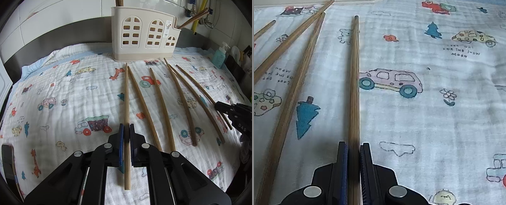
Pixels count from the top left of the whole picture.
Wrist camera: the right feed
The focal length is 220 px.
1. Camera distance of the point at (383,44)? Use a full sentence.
Along the camera's viewing axis, the point at (383,44) is 20 centimetres out.
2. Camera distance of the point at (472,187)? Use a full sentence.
Along the camera's viewing axis, the point at (472,187) is 12 centimetres out.
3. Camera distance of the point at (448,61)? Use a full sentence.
Along the camera's viewing axis, the point at (448,61) is 19 centimetres out.
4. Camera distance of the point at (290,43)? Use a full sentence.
Along the camera's viewing axis, the point at (290,43) is 19 centimetres out.
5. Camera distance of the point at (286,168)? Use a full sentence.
Along the camera's viewing axis, the point at (286,168) is 12 centimetres out.
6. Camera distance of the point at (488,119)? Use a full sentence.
Along the camera's viewing axis, the point at (488,119) is 15 centimetres out.
